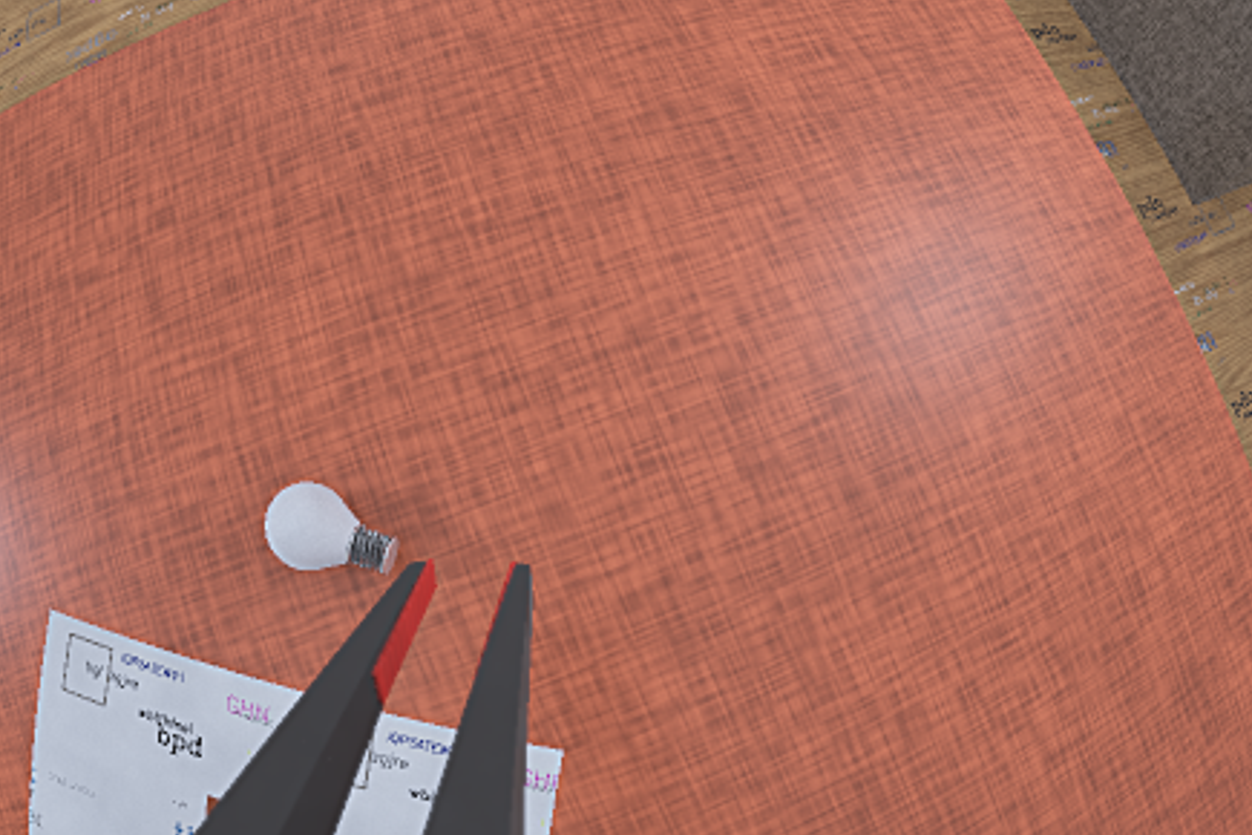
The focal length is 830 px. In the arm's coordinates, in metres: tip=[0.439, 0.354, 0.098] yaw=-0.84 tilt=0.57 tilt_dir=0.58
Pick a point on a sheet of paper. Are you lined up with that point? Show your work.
Sheet of paper: pixel (153, 784)
Spot straight below the gripper: (538, 587)
Offset right in the image ≈ -0.148 m
Offset up in the image ≈ -0.085 m
Image right, in the arm's axes = (cos(yaw), sin(yaw)) = (cos(-0.84), sin(-0.84)) = (0.667, -0.745)
Image up, in the arm's axes = (-sin(yaw), cos(yaw)) = (0.745, 0.667)
Move = offset right * image right + offset up * image up = -0.148 * (0.667, -0.745) + (-0.085) * (0.745, 0.667) = (-0.162, 0.054) m
Target = tip + move = (0.439, 0.354) + (-0.162, 0.054) = (0.277, 0.408) m
Length of the move = sqrt((-0.162)^2 + 0.054^2) = 0.171 m
Lined up (within 0.02 m)? 0.171 >= 0.02, so no
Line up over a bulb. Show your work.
Bulb: pixel (323, 531)
Spot straight below the gripper: (538, 587)
Offset right in the image ≈ -0.070 m
Offset up in the image ≈ 0.015 m
Image right, in the arm's axes = (cos(yaw), sin(yaw)) = (cos(-0.84), sin(-0.84)) = (0.667, -0.745)
Image up, in the arm's axes = (-sin(yaw), cos(yaw)) = (0.745, 0.667)
Move = offset right * image right + offset up * image up = -0.070 * (0.667, -0.745) + 0.015 * (0.745, 0.667) = (-0.036, 0.062) m
Target = tip + move = (0.439, 0.354) + (-0.036, 0.062) = (0.403, 0.416) m
Length of the move = sqrt((-0.036)^2 + 0.062^2) = 0.072 m
Already lined up (within 0.02 m)? 0.072 >= 0.02, so no
